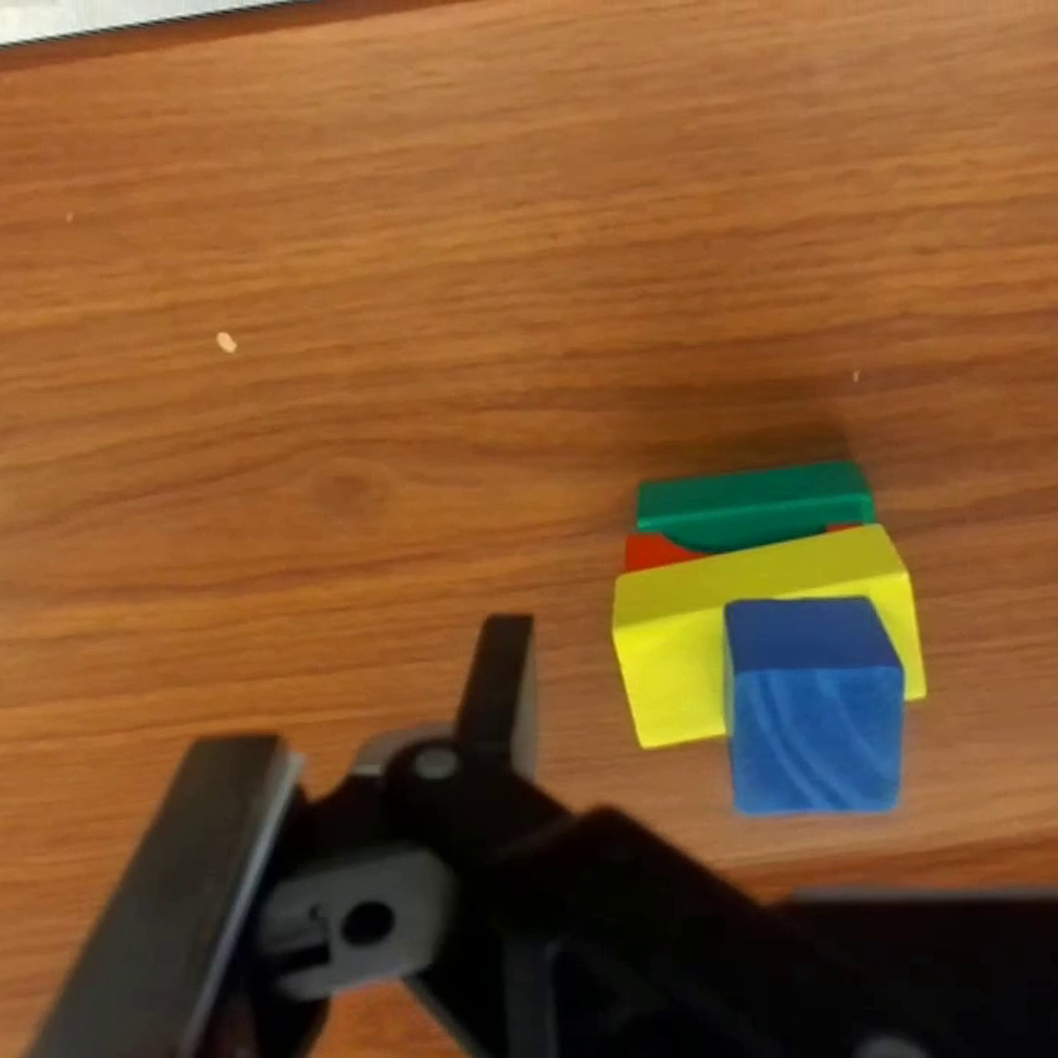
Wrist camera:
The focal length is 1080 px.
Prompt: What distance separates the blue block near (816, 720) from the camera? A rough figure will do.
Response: The camera is 177 mm from the blue block near (816, 720).

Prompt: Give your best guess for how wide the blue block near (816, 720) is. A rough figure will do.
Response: 28 mm or so.

